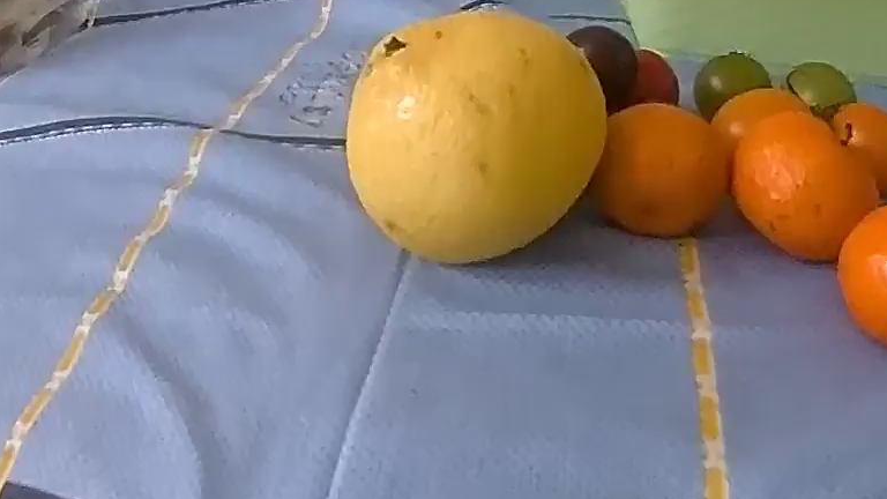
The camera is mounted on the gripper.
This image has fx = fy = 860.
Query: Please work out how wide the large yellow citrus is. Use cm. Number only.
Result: 6.2
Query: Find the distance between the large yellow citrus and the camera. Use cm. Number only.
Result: 18.5
